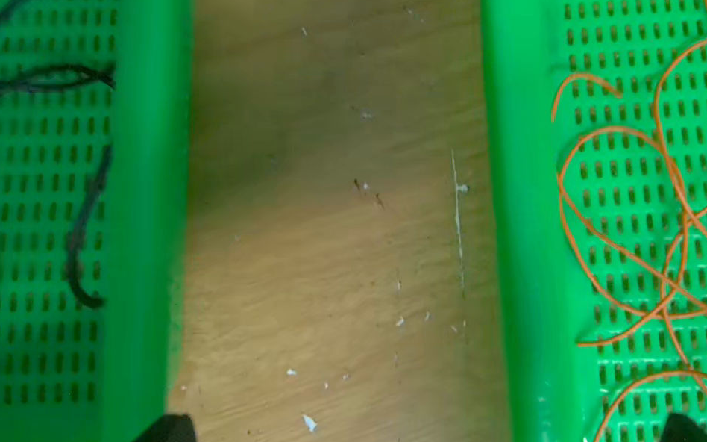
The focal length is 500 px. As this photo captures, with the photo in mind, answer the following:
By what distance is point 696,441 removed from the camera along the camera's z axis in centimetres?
7.6

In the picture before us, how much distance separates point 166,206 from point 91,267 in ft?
0.363

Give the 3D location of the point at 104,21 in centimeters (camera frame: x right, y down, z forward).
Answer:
(-11.0, -8.5, 23.5)

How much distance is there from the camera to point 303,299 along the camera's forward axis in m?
0.230

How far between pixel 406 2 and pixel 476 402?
17.1 centimetres

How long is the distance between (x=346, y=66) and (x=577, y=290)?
13.8 centimetres

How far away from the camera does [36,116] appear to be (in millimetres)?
239

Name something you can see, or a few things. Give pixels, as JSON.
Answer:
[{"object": "orange cable", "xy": [685, 208]}]

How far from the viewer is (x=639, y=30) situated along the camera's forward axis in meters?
0.208

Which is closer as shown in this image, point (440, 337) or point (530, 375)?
point (530, 375)

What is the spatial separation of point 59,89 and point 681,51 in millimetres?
280

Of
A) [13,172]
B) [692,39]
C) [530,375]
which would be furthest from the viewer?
[13,172]

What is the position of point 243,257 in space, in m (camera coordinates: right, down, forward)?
(-0.046, 0.014, 0.233)

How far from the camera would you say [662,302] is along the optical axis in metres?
0.204

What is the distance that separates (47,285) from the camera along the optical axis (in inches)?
9.29

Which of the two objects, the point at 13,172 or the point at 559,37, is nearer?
the point at 559,37

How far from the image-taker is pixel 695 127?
20.4 cm

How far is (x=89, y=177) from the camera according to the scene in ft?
0.772
